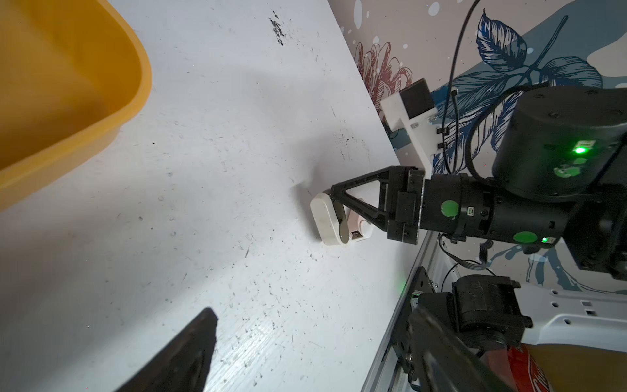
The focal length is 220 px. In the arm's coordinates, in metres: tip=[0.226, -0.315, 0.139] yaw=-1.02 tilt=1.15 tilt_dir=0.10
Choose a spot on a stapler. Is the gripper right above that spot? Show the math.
Stapler: at (324, 222)
Where the gripper would land: (197, 320)
Gap right in the picture ≈ 0.120 m
Gap up in the picture ≈ 0.099 m
Picture right, in the arm's axes = (cos(yaw), sin(yaw)) = (cos(-1.02), sin(-1.02)) = (0.523, -0.852)
Picture up, in the arm's axes = (-sin(yaw), cos(yaw)) = (0.852, 0.523)
Move = gap right × picture right + gap up × picture up = 0.120 × (0.523, -0.852) + 0.099 × (0.852, 0.523) = (0.147, -0.050) m
Target = tip + move = (0.226, -0.315) + (0.147, -0.050) = (0.373, -0.365) m
Length of the move = √(0.147² + (-0.050)²) = 0.155 m
Lined up (within 0.02 m)? 0.155 ≥ 0.02, so no
